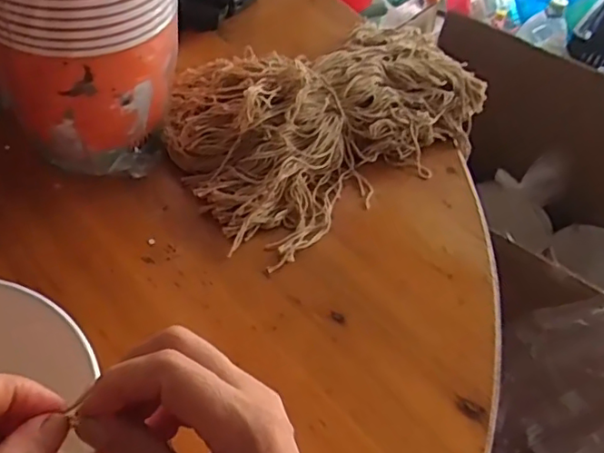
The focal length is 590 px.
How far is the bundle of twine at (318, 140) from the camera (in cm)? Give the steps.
Opposite edges: (206, 212), (462, 63)
Actual span ≈ 29.7 cm
Apparent span = √((462 - 206)² + (212 - 63)²) = 296 px
Depth = focal length × actual span / apparent span = 590 × 29.7 / 296 = 59.2 cm
